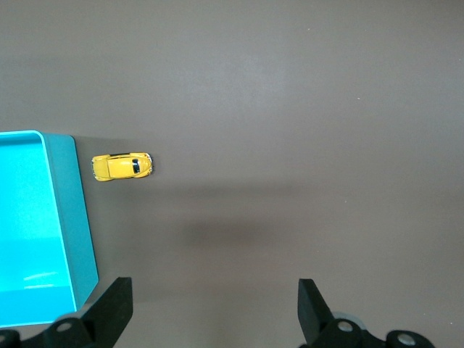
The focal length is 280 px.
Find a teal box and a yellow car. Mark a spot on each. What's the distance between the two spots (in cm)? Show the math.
Teal box: at (48, 277), depth ≈ 56.5 cm
Yellow car: at (134, 164), depth ≈ 50.2 cm
Difference across the image ≈ 30.0 cm
Depth difference = 56.5 - 50.2 = 6.3 cm
Distance = √(difference across the image² + depth difference²) = √(30.0² + 6.3²) = 30.7 cm
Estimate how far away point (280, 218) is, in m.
0.551
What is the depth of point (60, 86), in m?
0.500
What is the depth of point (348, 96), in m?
0.511
